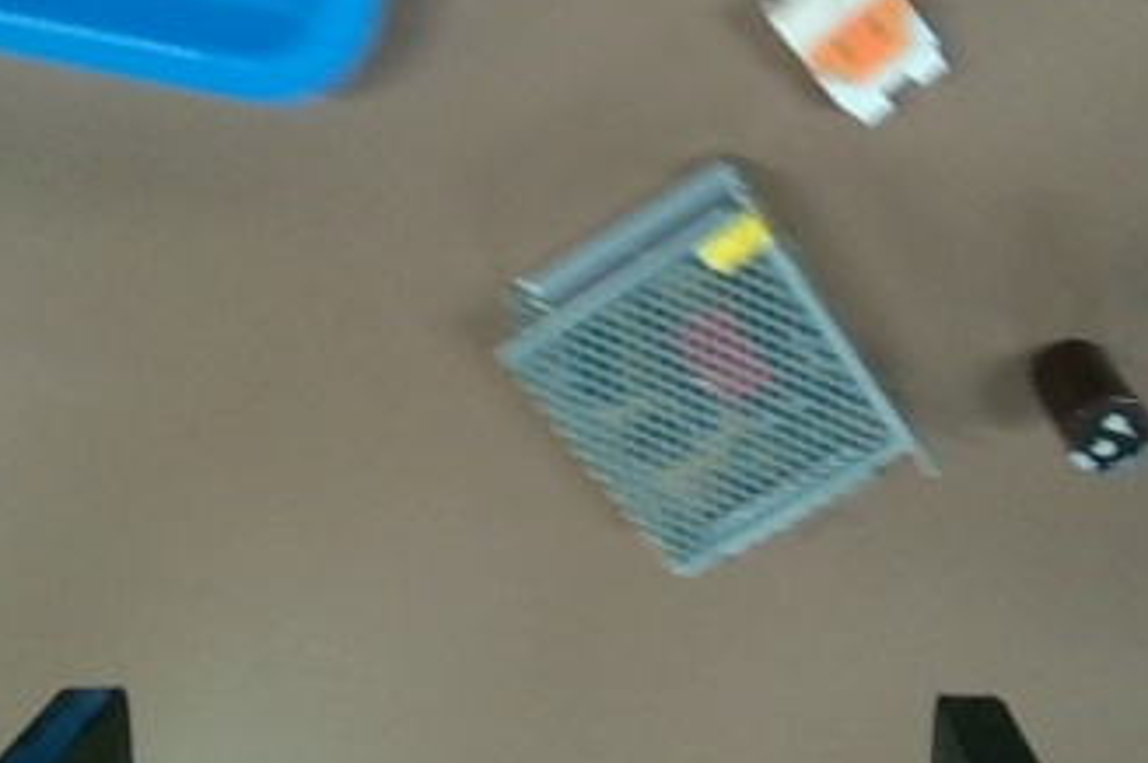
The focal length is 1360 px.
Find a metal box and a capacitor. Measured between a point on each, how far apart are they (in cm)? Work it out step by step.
Metal box: at (712, 369), depth: about 45.9 cm
Capacitor: at (1093, 404), depth: about 45.4 cm
Offset in the image plane: about 12.8 cm
Depth offset = 45.9 - 45.4 = 0.5 cm
Total distance = sqrt(offset in the image plane^2 + depth offset^2) = sqrt(12.8^2 + 0.5^2) = 12.8 cm
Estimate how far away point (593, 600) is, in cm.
54.3
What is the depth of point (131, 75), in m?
0.43
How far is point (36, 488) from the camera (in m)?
0.53
